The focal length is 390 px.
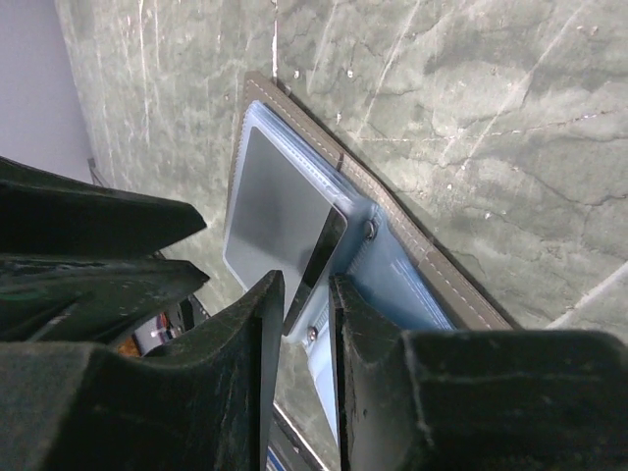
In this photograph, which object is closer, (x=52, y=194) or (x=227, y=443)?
(x=227, y=443)

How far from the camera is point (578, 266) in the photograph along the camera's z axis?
0.275 ft

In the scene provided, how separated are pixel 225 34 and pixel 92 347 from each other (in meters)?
0.174

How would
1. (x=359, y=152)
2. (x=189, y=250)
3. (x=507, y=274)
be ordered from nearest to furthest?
1. (x=507, y=274)
2. (x=359, y=152)
3. (x=189, y=250)

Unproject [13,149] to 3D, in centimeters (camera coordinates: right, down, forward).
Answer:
(-42.8, -11.5, 53.0)

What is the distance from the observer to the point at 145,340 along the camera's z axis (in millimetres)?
646

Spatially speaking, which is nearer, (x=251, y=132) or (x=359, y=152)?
(x=359, y=152)

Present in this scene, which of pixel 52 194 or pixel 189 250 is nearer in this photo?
pixel 52 194

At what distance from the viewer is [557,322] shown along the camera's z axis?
0.091m

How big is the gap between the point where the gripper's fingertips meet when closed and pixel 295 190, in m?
0.034

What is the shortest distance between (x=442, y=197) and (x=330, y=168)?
0.042 metres

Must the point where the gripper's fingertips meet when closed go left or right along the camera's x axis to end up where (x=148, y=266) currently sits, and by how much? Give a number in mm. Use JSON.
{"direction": "left", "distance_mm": 58}

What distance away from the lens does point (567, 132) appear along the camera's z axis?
0.257 ft

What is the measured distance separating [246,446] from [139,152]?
330 mm

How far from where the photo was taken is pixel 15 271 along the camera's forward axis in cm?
11.7

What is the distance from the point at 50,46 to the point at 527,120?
625mm

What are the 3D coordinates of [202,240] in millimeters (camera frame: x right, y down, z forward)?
(-86, 6, 280)

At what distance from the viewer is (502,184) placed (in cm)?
9.2

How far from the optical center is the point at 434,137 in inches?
4.08

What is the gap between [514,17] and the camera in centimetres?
8.0

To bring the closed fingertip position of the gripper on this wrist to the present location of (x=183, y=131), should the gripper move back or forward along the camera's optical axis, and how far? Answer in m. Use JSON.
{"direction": "forward", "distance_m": 0.100}

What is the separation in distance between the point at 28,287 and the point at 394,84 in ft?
0.419

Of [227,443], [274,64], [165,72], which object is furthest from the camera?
[165,72]

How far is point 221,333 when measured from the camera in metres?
0.086

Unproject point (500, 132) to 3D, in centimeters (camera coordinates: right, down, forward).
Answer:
(4.2, -2.3, 8.9)

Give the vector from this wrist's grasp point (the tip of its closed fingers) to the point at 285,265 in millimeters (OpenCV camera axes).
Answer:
(-12, -3, 13)
